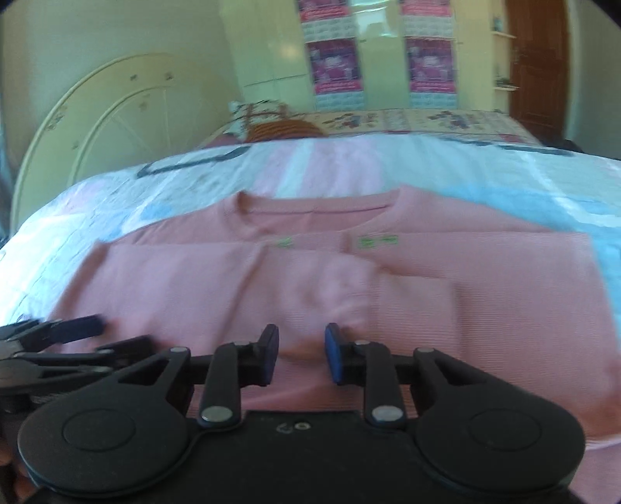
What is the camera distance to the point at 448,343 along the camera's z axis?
150 millimetres

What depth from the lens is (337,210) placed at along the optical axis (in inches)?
10.63

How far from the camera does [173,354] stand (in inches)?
3.30

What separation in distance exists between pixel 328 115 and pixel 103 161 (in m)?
1.266

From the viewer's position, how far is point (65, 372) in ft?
0.352

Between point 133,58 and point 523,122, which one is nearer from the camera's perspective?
point 133,58

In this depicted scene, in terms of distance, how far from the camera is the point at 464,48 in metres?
1.462

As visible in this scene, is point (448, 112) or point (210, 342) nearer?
point (210, 342)

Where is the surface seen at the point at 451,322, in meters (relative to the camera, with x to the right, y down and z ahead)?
(0.090, 0.035, 0.160)

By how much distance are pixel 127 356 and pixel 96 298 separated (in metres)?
0.133

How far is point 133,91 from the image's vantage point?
0.982 meters

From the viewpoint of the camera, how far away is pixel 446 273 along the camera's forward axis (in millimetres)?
188

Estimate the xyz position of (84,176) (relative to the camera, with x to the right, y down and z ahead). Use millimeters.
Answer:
(-838, -338, 827)

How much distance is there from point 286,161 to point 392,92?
2011mm

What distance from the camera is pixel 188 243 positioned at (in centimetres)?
27.9

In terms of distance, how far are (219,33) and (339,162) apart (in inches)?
85.36

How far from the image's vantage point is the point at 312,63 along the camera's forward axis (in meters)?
1.815

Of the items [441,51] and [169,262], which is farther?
[441,51]

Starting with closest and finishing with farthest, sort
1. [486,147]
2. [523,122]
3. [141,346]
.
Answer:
[141,346]
[486,147]
[523,122]

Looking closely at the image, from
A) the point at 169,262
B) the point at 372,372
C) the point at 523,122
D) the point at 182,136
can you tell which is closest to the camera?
the point at 372,372

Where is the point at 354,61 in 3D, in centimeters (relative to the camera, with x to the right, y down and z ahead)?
(36.7, -152.1, 175.5)

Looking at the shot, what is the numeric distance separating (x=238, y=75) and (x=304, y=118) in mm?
937

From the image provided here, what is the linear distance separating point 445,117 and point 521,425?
1.722 m
